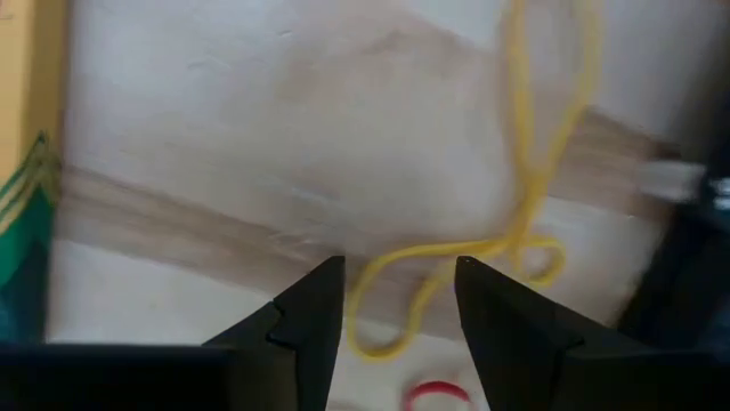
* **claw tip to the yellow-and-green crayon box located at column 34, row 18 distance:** 10.2 centimetres
